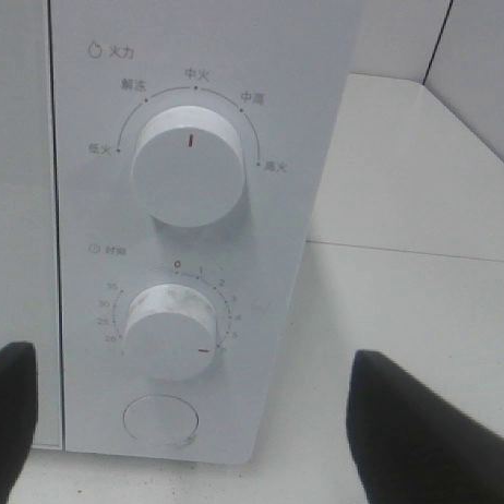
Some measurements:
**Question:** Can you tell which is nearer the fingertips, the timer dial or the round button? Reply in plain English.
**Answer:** Of the timer dial and the round button, the one closer to the gripper's fingertips is the timer dial.

